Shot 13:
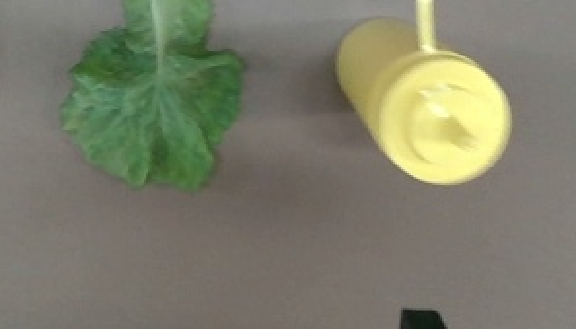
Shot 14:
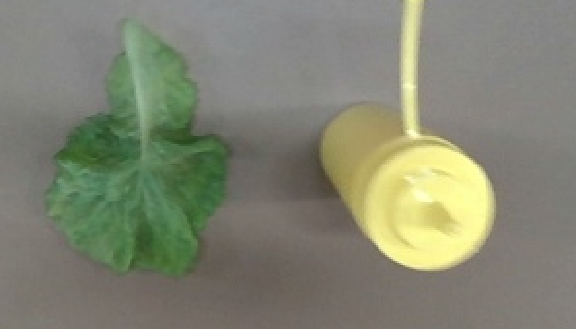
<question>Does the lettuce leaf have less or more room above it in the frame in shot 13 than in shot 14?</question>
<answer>Less</answer>
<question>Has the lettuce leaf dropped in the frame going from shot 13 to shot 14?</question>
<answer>Yes</answer>
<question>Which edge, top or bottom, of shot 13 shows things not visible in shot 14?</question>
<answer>Bottom</answer>
